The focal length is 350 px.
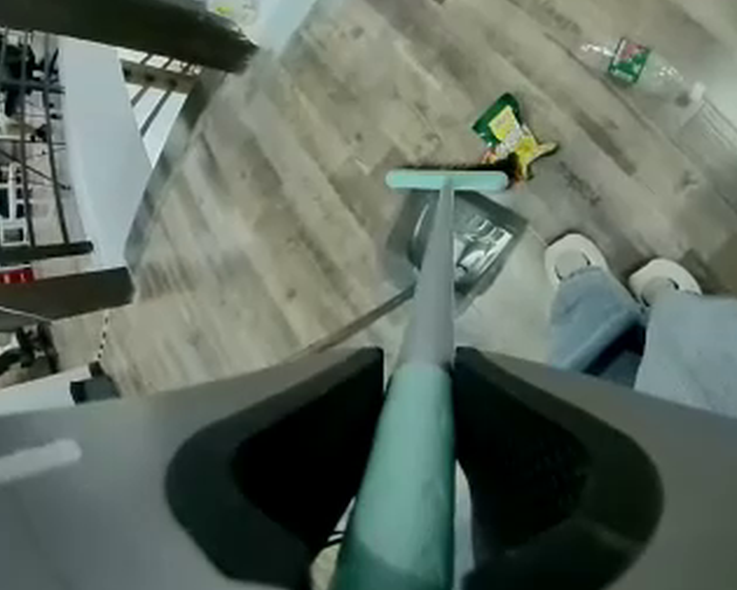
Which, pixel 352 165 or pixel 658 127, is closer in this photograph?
pixel 658 127

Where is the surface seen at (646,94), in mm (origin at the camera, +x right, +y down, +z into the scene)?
(499, -328, 444)

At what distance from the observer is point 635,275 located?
0.56m

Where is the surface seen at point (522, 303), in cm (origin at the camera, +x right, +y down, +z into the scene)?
(31.3, 2.8, 70.1)

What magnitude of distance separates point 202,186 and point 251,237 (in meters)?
0.33

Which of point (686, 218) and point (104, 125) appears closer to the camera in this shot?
point (686, 218)

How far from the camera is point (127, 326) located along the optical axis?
200.9cm

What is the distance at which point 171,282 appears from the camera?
1.52m

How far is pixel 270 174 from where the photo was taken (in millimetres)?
1007

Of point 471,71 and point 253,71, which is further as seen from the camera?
point 253,71

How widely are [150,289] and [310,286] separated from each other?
1.10 m

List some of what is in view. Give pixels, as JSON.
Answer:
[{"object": "green broom handle", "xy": [403, 497]}]

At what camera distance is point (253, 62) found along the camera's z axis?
945 mm

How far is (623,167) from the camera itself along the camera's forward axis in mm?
513

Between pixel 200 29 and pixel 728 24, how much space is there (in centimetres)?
124.9

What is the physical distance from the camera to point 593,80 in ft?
1.60

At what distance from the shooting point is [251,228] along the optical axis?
3.645 ft

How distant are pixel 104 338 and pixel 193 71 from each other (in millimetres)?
2755
